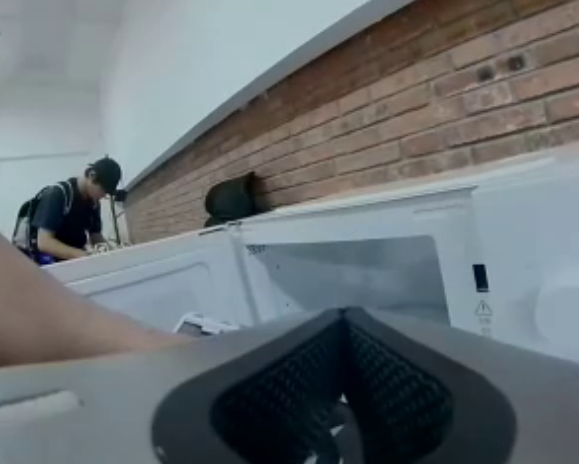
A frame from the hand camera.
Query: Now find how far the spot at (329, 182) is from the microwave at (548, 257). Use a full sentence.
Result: Between the microwave at (548, 257) and the spot at (329, 182), the distance is 84.1 cm.
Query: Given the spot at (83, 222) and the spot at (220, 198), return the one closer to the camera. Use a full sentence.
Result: Of the spot at (83, 222) and the spot at (220, 198), nearest the camera position is the spot at (220, 198).
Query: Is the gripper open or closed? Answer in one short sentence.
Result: The gripper looks closed, with its fingertips touching.
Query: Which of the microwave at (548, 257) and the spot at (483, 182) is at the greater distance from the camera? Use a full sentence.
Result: Out of the microwave at (548, 257) and the spot at (483, 182), the one further from the camera is the spot at (483, 182).
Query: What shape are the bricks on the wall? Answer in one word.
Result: Rectangular
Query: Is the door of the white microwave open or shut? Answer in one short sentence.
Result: The microwave door is open.
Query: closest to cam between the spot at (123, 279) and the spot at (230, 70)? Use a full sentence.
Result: Between the spot at (123, 279) and the spot at (230, 70), the lens is nearest to the spot at (123, 279).
